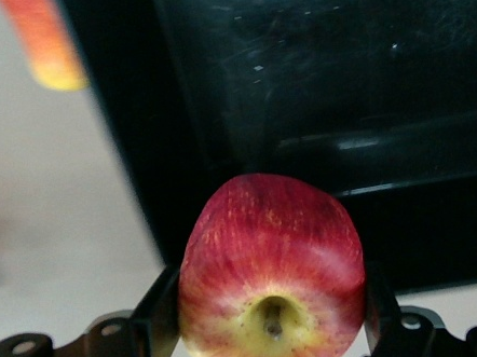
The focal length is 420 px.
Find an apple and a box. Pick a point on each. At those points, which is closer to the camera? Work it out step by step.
Apple: at (272, 283), depth ≈ 12.8 cm
Box: at (407, 37), depth ≈ 28.3 cm
Compare the depths: 12.8 < 28.3
Answer: apple
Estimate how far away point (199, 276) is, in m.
0.131
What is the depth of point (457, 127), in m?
0.312
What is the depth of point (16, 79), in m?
0.290
